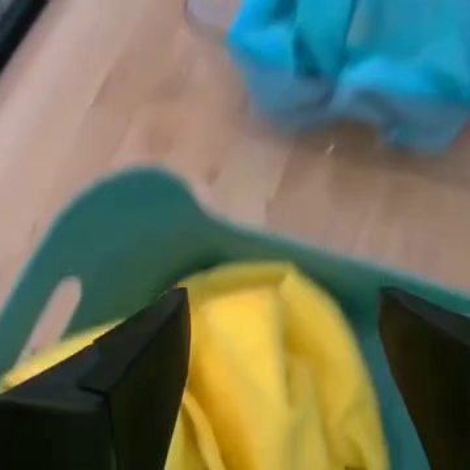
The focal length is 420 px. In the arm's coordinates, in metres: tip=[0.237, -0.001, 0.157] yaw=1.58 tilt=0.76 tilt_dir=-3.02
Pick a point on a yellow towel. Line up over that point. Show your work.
Yellow towel: at (253, 353)
Spot straight below the gripper: (287, 360)
Gap right in the image ~ -0.015 m
Gap up in the image ~ 0.003 m
Image right, in the arm's axes = (cos(yaw), sin(yaw)) = (cos(1.58), sin(1.58)) = (-0.009, 1.000)
Image up, in the arm's axes = (-sin(yaw), cos(yaw)) = (-1.000, -0.009)
Move = gap right * image right + gap up * image up = -0.015 * (-0.009, 1.000) + 0.003 * (-1.000, -0.009) = (-0.003, -0.015) m
Goal = tip + move = (0.237, -0.001) + (-0.003, -0.015) = (0.234, -0.016) m
Length of the move = sqrt((-0.003)**2 + (-0.015)**2) = 0.015 m
Lined up to begin with (within 0.02 m)? 0.015 < 0.02, so yes
